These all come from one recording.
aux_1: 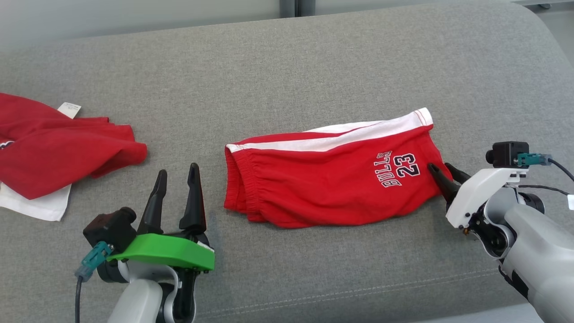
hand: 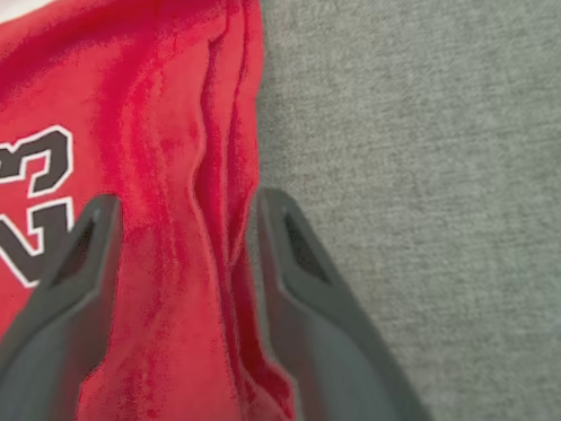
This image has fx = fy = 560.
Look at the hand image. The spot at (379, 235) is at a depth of 4.6 inches.
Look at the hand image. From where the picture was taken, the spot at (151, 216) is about 4.3 inches away.
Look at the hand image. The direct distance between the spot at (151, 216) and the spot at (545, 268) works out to 2.9 inches.
